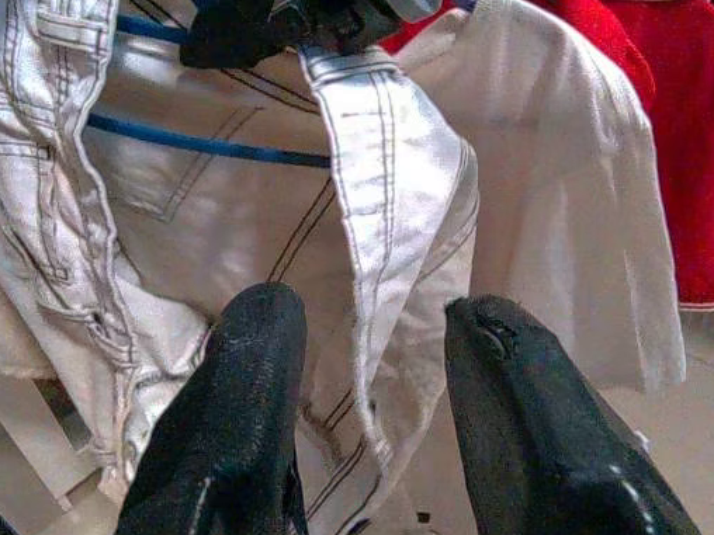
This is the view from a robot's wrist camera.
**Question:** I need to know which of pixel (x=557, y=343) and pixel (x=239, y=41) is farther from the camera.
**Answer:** pixel (x=239, y=41)

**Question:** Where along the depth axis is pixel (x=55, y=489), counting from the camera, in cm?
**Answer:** 84.9 cm

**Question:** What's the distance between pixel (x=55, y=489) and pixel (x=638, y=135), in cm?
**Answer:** 91.1 cm

